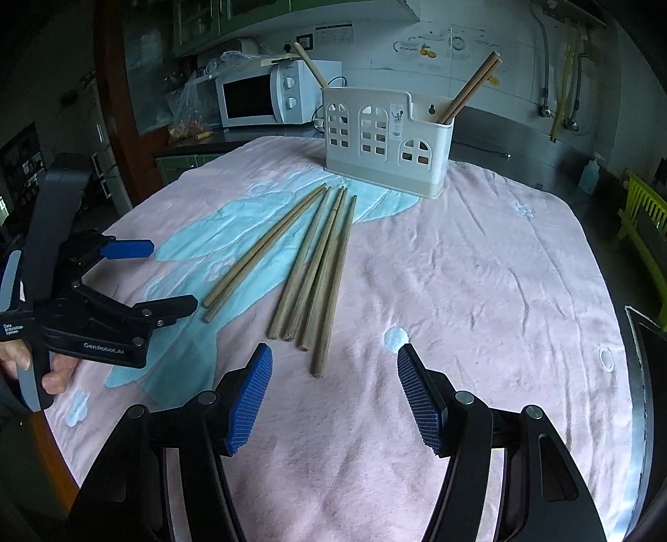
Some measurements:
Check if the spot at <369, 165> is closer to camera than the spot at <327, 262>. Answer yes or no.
No
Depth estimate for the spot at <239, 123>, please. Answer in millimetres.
Roughly 840 millimeters
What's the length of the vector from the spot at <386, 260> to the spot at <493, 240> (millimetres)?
Roughly 142 millimeters
